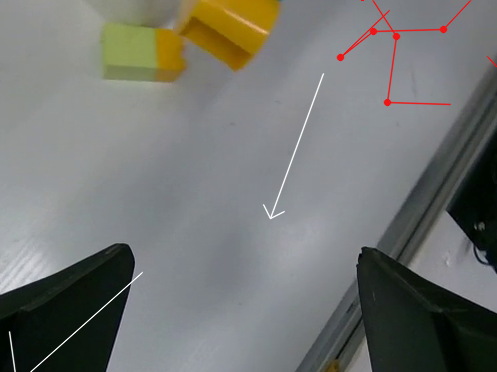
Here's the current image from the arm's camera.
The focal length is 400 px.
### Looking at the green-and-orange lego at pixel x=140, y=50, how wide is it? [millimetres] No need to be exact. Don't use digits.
forty millimetres

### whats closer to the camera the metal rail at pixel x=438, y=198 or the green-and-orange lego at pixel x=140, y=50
the green-and-orange lego

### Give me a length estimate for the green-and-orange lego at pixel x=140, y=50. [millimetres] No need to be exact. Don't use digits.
fifty-nine millimetres

